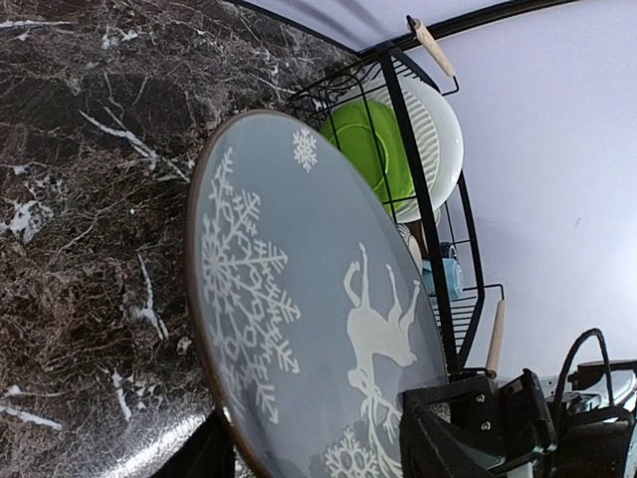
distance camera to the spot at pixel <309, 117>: 18.7 inches.
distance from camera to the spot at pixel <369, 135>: 15.1 inches.
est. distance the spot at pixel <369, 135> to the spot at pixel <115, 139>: 10.8 inches.
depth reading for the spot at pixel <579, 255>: 23.9 inches.
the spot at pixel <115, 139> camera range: 9.3 inches.
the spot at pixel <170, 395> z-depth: 9.5 inches.
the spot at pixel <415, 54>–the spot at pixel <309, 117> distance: 17.3 inches.
